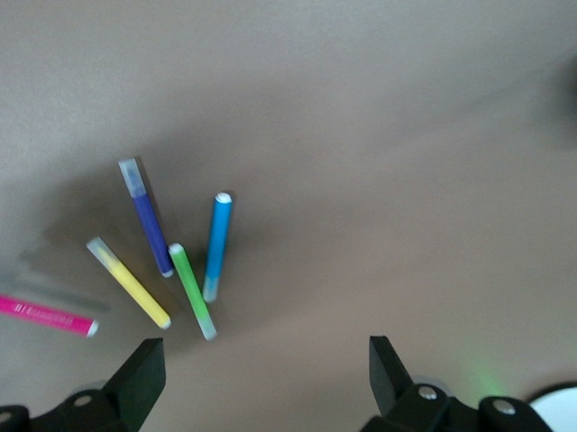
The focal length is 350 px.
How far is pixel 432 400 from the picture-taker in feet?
0.329

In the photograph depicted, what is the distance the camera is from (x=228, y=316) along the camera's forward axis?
0.423 meters

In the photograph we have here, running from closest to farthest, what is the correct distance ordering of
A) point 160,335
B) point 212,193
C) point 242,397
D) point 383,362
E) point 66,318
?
point 383,362 < point 212,193 < point 66,318 < point 160,335 < point 242,397

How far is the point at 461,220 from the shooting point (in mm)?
375

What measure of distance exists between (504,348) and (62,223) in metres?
0.562

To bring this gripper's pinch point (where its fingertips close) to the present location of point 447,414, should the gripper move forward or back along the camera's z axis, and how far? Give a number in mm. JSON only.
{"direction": "back", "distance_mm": 67}

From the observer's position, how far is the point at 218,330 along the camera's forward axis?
433 millimetres

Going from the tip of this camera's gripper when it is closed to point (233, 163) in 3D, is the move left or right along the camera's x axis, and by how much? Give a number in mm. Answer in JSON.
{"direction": "left", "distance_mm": 45}

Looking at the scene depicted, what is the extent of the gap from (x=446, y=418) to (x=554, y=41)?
1.130 ft

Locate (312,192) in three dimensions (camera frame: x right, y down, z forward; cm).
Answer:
(2.2, -2.6, 35.4)

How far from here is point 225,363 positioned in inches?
18.10

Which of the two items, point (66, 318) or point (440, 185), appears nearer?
point (440, 185)

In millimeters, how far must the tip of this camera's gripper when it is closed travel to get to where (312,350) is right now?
314

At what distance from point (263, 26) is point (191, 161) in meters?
0.137

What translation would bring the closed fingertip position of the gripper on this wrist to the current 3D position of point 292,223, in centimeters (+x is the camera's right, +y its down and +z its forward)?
(1.3, -5.3, 20.6)

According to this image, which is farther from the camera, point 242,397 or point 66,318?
point 242,397

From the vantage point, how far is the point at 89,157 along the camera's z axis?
331 mm

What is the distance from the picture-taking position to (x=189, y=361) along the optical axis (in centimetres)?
45.6

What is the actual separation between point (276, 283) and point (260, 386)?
0.180 m

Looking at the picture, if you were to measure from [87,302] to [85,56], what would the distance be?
10.67 inches

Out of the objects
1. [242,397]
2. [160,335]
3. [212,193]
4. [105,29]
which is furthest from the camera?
[242,397]

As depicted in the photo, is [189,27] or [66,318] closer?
[189,27]

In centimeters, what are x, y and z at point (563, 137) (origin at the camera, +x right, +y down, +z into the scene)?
(26.6, -7.8, 33.7)

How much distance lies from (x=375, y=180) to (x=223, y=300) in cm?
22.2

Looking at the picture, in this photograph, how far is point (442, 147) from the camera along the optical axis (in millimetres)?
338

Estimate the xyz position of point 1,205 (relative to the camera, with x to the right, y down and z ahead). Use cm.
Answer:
(-29.2, -1.2, 34.9)

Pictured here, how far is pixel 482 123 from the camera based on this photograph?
1.079 ft
